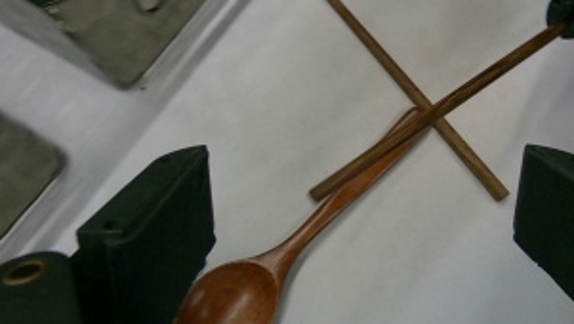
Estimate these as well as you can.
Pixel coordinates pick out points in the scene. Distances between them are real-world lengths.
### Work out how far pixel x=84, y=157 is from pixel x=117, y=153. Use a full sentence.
Measured in 3D, the distance from pixel x=84, y=157 to pixel x=117, y=153 is 1.7 centimetres.

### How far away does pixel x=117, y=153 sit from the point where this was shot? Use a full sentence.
The camera is separated from pixel x=117, y=153 by 23.6 centimetres.

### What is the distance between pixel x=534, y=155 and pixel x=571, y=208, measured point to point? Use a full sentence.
As the crow flies, pixel x=534, y=155 to pixel x=571, y=208 is 1.4 centimetres.

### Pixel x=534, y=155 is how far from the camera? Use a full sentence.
Relative to the camera, pixel x=534, y=155 sits at a depth of 8.4 centimetres.

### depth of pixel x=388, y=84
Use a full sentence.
In camera coordinates, pixel x=388, y=84 has a depth of 23.7 centimetres.

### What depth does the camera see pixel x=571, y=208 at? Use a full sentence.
Pixel x=571, y=208 is at a depth of 7.4 centimetres.

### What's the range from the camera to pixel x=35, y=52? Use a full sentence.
The estimated depth of pixel x=35, y=52 from the camera is 26.0 centimetres.

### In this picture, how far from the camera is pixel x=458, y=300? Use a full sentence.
As far as I can tell, pixel x=458, y=300 is 19.8 centimetres from the camera.

